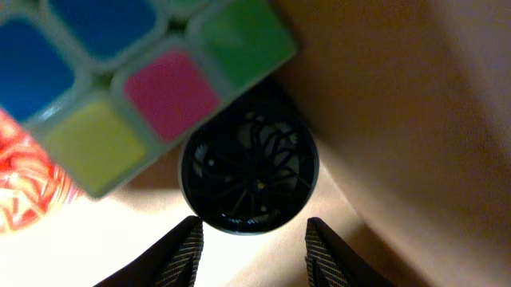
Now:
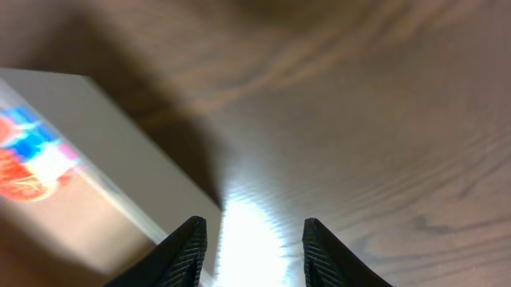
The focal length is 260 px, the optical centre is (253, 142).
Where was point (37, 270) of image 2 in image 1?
out of view
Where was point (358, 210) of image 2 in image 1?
out of view
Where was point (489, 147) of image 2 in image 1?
out of view
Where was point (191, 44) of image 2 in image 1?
out of view
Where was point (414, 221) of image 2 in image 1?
out of view
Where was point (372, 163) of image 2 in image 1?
out of view
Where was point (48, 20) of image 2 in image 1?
out of view
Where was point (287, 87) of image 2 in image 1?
out of view
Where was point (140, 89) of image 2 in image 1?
out of view
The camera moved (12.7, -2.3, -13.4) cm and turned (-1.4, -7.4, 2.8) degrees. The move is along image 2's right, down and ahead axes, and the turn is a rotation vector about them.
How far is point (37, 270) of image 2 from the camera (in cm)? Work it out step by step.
Match in image 1: out of view, so can't triangulate
Estimated depth ≈ 26.9 cm
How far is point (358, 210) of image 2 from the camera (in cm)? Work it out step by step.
Match in image 1: out of view, so can't triangulate
Estimated depth ≈ 27.1 cm
